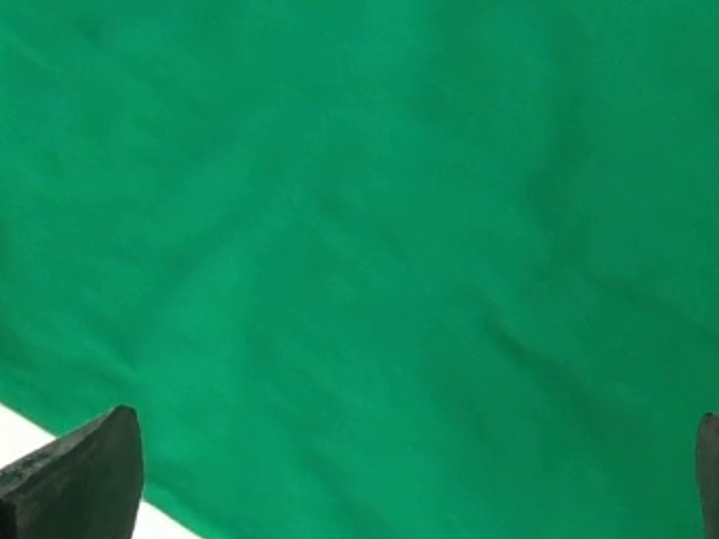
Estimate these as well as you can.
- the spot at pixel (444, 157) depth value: 223mm.
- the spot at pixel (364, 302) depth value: 233mm.
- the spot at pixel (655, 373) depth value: 198mm.
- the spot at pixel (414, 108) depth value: 227mm.
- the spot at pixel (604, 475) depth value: 203mm.
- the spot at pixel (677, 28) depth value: 197mm.
